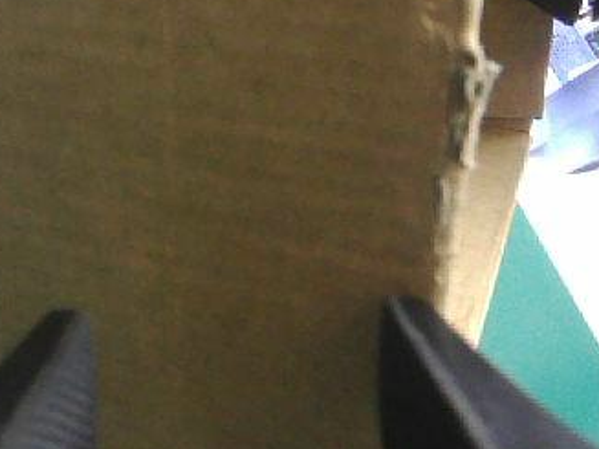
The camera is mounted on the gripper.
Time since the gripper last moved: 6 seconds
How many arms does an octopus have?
An octopus has eight arms.
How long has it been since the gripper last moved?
It has been 6 seconds since the gripper last moved.
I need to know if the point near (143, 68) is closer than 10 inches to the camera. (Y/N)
Y
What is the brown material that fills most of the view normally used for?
It looks like cardboard, which is normally used for packing, storing and shipping things.
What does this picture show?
It shows a close-up of brown cardboard with a ragged edge, with two dark gripper fingers in front of it and a green and white area to the right.
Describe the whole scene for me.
A brown cardboard surface with a torn, worn edge fills most of the view, very close to the camera. Two dark, blurry gripper fingers reach in from the bottom. On the right there is a teal-green area next to something bright white, with some bluish and grey things in the top corner.
